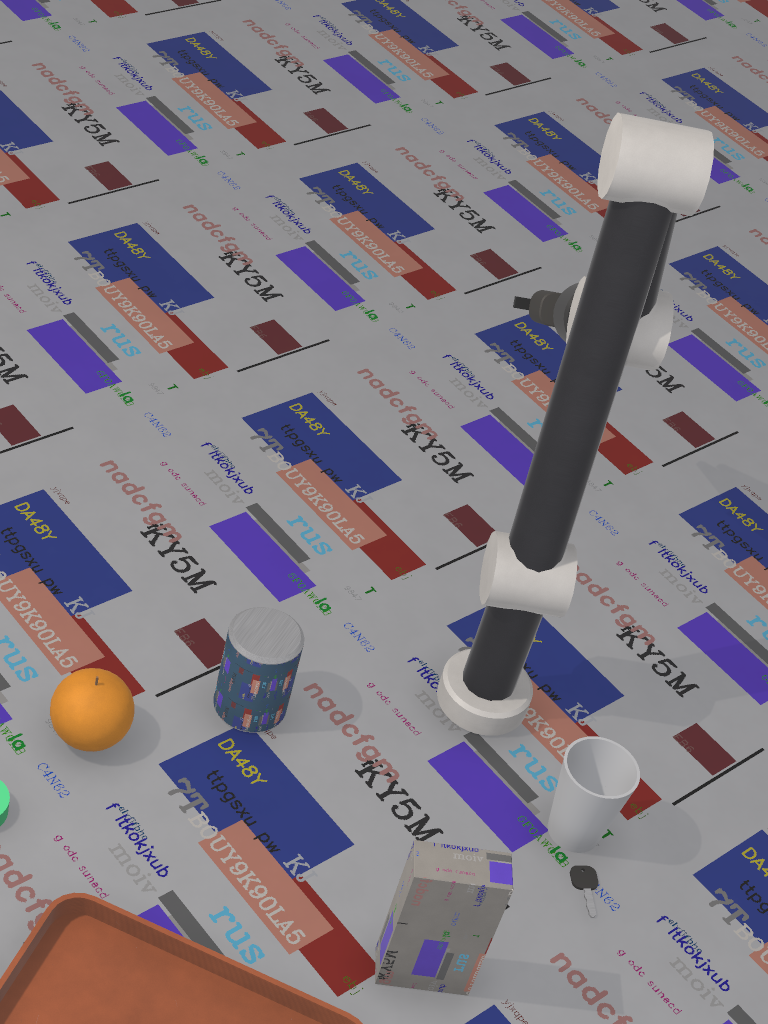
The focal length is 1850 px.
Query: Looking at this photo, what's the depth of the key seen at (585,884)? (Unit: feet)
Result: about 5.8 ft
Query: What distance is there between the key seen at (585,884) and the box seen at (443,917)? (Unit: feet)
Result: about 0.8 ft
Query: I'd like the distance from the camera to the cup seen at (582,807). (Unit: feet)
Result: about 5.7 ft
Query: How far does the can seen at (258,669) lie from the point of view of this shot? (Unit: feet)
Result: about 5.8 ft
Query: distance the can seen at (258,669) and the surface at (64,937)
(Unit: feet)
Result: about 1.0 ft
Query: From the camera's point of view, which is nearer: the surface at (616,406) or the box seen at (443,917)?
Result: the box seen at (443,917)
